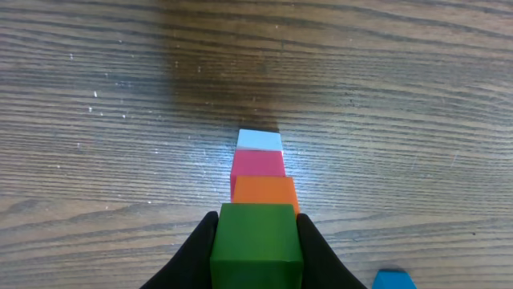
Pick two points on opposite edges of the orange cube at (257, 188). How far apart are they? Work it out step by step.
True span ~ 2.6 cm
Endpoints: (236, 185), (296, 196)
Span in pixels = sqrt((296 - 236)**2 + (196 - 185)**2) = 61 px
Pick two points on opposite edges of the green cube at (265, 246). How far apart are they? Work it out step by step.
True span ~ 2.6 cm
Endpoints: (213, 246), (300, 246)
Span in pixels = 300 - 213 = 87 px
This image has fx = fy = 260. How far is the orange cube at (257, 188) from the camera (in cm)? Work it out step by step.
Distance from the camera = focal length * true span / span in pixels = 260 * 2.6 / 61 = 11.1 cm
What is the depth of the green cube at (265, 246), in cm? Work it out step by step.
Distance from the camera = focal length * true span / span in pixels = 260 * 2.6 / 87 = 7.8 cm
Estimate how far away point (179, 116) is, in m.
0.163
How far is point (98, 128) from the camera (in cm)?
16.6
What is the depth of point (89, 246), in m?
0.206
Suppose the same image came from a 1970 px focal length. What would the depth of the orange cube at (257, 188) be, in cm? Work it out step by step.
Distance from the camera = focal length * true span / span in pixels = 1970 * 2.6 / 61 = 84.0 cm
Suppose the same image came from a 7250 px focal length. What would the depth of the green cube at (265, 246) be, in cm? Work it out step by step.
Distance from the camera = focal length * true span / span in pixels = 7250 * 2.6 / 87 = 216.7 cm
